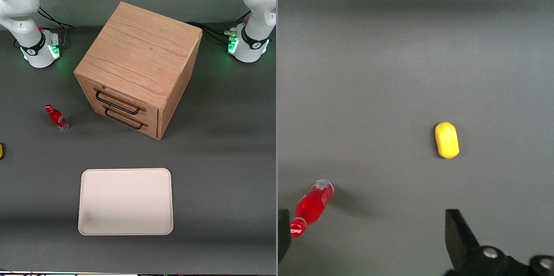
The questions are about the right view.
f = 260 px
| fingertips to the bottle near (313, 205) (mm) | 394 |
